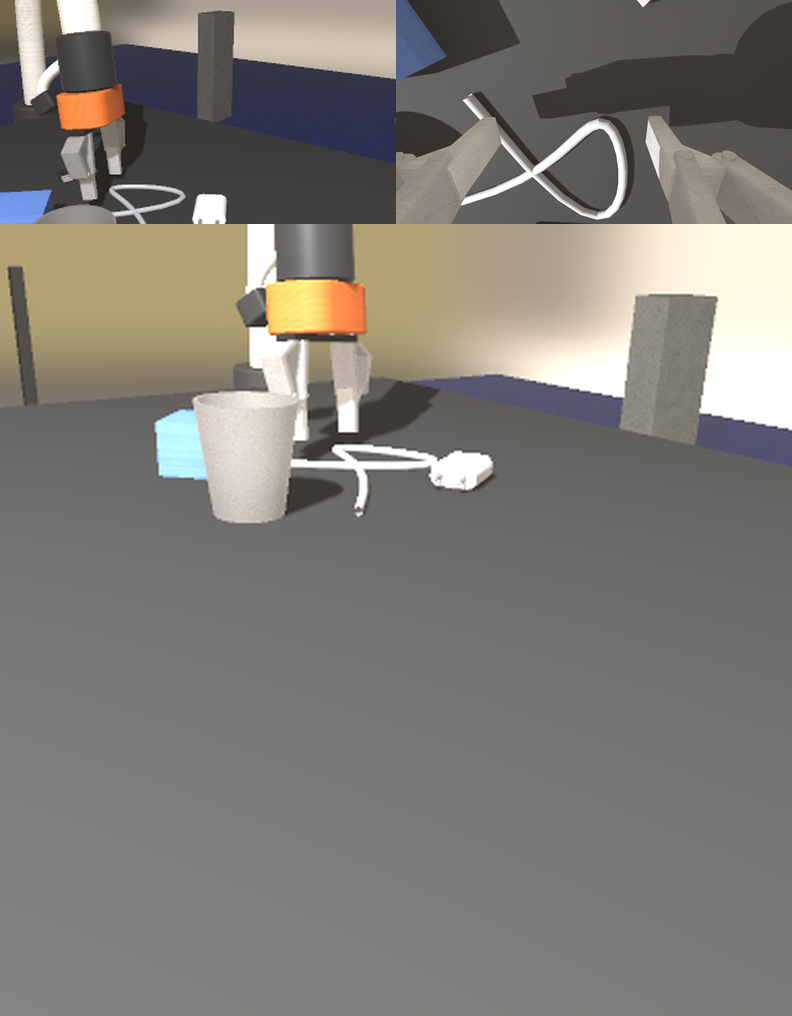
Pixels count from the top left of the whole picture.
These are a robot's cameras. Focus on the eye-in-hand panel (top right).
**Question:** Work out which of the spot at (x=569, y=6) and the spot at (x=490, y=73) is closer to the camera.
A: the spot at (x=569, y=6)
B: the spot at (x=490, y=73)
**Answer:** A

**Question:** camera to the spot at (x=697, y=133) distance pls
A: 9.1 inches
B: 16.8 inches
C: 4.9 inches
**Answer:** C

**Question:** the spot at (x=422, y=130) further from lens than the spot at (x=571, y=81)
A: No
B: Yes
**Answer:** B

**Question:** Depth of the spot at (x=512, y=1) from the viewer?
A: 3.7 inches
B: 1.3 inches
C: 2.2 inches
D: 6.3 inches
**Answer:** A

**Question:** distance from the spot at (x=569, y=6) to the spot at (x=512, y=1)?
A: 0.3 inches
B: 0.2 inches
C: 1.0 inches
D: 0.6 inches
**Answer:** C

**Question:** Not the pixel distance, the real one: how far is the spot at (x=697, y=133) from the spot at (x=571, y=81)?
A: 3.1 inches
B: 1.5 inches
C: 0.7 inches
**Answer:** A

